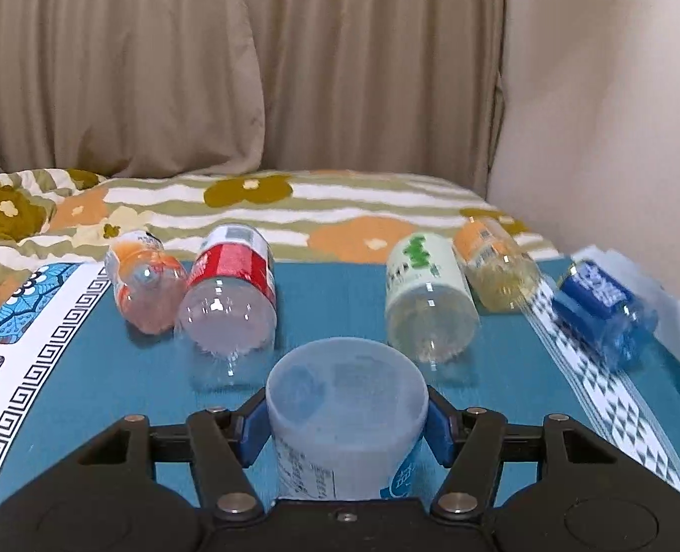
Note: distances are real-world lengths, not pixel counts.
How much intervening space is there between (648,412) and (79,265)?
0.57 m

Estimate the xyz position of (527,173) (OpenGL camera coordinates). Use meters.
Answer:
(0.640, 0.365, -1.144)

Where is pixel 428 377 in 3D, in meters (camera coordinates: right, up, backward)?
(0.060, -0.068, -0.241)

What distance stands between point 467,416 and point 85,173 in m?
1.65

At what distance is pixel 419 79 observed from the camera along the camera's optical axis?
1.28m

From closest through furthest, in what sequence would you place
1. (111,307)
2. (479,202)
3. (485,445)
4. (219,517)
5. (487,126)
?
1. (219,517)
2. (485,445)
3. (111,307)
4. (479,202)
5. (487,126)

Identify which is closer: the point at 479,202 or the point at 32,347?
the point at 32,347

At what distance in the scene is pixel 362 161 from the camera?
4.753 feet

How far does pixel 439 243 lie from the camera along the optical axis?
11.15 inches

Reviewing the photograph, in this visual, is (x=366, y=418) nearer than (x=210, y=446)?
No

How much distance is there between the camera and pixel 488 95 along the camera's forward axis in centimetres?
123.5

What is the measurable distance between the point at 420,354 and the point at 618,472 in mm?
189

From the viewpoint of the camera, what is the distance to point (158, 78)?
1119 millimetres

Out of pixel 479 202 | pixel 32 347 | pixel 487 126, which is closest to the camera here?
pixel 32 347

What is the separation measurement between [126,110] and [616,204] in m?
1.67

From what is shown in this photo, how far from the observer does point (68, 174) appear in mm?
1187

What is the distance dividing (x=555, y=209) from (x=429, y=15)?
857 mm

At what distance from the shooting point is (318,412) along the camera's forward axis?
119 millimetres

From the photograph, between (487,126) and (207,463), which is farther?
(487,126)

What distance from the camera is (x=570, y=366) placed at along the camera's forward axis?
254 millimetres

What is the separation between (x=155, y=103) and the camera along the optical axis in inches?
46.14

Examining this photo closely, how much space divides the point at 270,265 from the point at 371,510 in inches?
9.77

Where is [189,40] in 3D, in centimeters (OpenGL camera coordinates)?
(-52.7, 84.0, -105.0)
